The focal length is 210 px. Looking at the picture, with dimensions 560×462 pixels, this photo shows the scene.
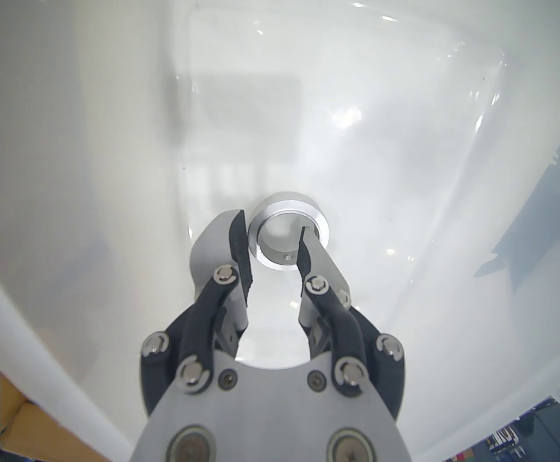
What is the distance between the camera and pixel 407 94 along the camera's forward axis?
4.13 inches

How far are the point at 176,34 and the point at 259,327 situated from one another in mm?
207

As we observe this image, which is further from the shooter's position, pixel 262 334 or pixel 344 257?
pixel 262 334

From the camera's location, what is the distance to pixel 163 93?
9.9cm

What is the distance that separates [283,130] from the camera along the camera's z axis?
11.0cm

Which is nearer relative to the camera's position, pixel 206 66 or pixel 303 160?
pixel 206 66

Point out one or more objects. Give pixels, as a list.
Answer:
- metal ring [289, 231]

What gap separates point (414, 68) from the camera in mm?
99

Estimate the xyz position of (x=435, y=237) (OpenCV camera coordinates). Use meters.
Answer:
(0.121, 0.003, 0.151)

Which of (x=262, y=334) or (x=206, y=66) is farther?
(x=262, y=334)

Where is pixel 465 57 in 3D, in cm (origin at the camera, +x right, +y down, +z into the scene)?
(10.0, -9.2, 9.6)

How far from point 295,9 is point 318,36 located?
0.049 feet

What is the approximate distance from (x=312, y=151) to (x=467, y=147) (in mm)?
97

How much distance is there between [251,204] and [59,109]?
112 millimetres

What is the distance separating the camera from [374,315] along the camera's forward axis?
190mm

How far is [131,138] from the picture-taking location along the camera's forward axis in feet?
0.354

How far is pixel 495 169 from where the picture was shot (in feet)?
0.415

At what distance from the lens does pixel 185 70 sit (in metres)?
0.095
